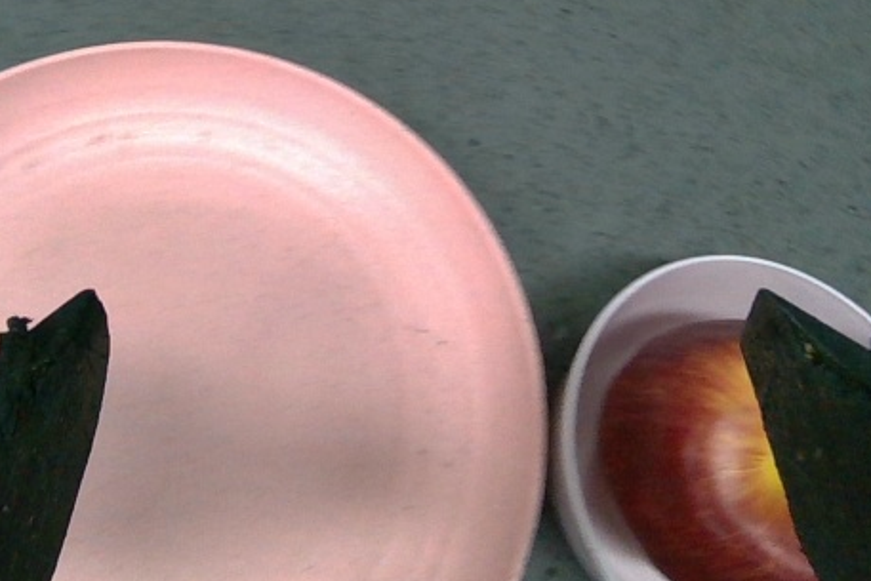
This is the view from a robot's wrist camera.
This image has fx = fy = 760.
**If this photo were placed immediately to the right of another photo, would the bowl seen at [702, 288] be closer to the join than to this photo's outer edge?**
no

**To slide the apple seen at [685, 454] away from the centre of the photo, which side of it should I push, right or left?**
left

